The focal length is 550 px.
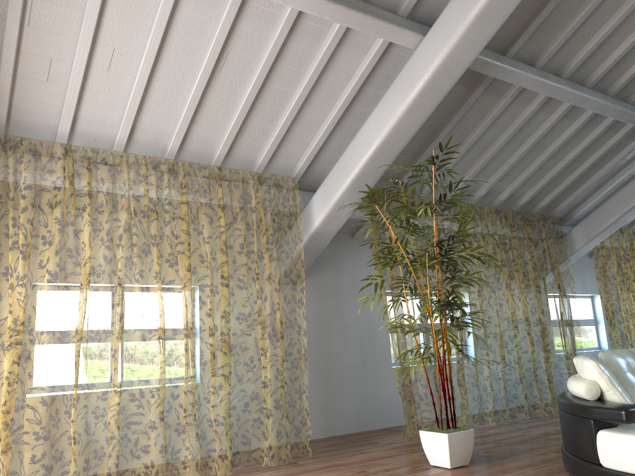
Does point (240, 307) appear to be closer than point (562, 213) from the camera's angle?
No

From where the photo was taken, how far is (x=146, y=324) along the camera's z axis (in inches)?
429

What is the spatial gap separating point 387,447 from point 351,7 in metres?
3.83

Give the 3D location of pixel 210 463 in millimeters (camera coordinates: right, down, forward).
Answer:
(-1879, 3960, 9661)

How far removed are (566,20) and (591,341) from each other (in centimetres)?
623

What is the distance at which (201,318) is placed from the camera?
10.7 metres

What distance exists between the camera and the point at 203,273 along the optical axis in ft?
35.9

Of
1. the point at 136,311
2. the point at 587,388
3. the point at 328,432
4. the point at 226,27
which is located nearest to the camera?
the point at 587,388

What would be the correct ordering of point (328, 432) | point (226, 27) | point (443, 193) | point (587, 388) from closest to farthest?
point (587, 388) → point (226, 27) → point (328, 432) → point (443, 193)

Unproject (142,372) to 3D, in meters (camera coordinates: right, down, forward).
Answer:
(-3.38, 2.60, 10.60)

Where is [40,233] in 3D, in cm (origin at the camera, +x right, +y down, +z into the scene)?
(-555, -9, 1102)

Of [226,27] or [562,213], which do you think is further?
[562,213]

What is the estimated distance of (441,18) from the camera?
406 centimetres

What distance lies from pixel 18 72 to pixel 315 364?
3.96 metres

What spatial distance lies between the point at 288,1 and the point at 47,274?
8863 millimetres

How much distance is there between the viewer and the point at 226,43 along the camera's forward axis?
407 centimetres

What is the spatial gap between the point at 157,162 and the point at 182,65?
7.58 metres

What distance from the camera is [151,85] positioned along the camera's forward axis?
13.7 feet

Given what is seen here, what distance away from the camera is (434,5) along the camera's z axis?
14.3 ft

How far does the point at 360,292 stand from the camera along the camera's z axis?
6588mm

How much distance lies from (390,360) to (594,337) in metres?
4.71

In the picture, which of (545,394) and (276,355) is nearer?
(276,355)

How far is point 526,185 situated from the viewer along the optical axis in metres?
6.99
